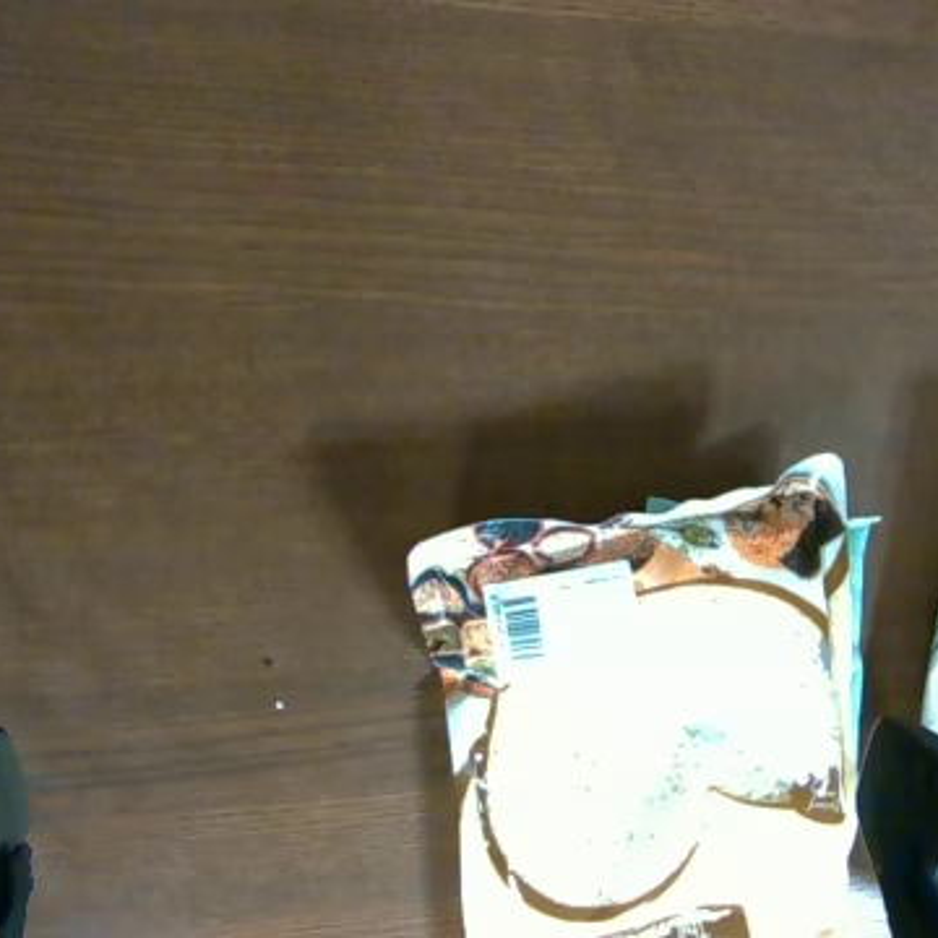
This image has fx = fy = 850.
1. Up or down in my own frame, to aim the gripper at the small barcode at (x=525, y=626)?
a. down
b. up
a
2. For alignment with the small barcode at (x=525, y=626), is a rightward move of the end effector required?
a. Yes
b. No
a
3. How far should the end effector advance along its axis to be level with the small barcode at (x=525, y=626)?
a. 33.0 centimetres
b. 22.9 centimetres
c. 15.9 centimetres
c
